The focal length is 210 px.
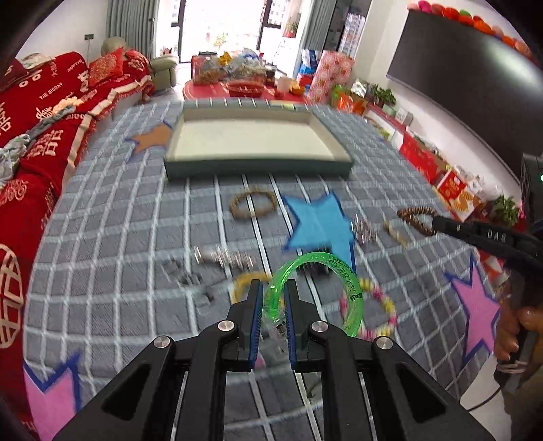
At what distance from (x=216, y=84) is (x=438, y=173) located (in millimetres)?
1659

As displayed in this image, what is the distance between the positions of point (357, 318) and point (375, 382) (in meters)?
0.084

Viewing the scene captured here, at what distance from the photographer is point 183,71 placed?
2914 millimetres

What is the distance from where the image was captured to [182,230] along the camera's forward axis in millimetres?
215

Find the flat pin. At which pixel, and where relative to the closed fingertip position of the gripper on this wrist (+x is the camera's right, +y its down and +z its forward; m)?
(395, 232), offset (0.182, -0.034, 0.145)

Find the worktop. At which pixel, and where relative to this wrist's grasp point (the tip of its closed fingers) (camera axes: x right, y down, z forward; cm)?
(119, 217), offset (-19.2, -5.3, 7.8)

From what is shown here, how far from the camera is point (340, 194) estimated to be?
0.989 ft

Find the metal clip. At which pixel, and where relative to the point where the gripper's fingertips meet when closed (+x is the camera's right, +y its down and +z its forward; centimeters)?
[365, 231], offset (12.2, -3.6, 13.0)

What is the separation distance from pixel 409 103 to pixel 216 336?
2.604m

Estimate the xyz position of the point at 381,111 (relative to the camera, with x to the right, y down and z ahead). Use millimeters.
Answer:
(1187, -1337, 1814)

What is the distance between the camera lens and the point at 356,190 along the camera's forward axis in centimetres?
31.7

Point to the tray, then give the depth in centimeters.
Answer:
(258, 168), 28.3 centimeters

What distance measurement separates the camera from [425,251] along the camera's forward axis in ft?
0.871

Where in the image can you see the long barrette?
(224,257)

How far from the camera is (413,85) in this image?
1.374 meters

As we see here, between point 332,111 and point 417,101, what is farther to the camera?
point 417,101

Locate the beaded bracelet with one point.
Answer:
[387, 309]

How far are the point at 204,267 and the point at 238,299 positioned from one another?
47 mm

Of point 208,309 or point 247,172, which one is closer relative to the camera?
point 208,309

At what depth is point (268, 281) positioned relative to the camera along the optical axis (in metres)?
0.197

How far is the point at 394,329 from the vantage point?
183mm

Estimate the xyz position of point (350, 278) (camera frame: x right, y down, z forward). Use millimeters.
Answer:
(53, 32, 136)

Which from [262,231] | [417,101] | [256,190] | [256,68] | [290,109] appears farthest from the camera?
[417,101]
